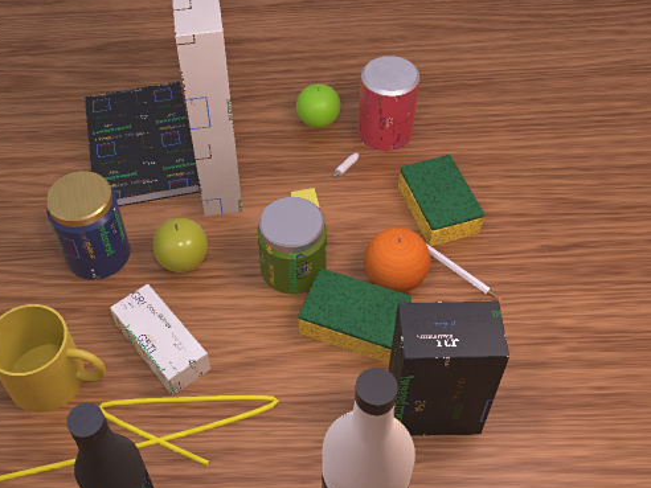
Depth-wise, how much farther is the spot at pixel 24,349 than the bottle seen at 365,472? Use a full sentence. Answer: Taking the bottle seen at 365,472 as the reference, the spot at pixel 24,349 is farther away by 28.5 centimetres.
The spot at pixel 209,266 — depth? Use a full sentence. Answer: The photo places the spot at pixel 209,266 at a depth of 104.7 centimetres.
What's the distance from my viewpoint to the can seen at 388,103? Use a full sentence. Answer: The z-distance from the camera to the can seen at 388,103 is 108.8 centimetres.
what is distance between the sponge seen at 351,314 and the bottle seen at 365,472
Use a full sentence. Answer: A straight line from the sponge seen at 351,314 to the bottle seen at 365,472 would be 30.6 centimetres long.
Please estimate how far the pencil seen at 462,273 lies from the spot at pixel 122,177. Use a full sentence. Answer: As the crow flies, the pencil seen at 462,273 to the spot at pixel 122,177 is 45.5 centimetres.
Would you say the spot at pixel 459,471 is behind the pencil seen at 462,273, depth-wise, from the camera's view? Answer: no
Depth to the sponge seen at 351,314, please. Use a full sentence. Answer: The sponge seen at 351,314 lies at roughly 96.2 centimetres from the camera.
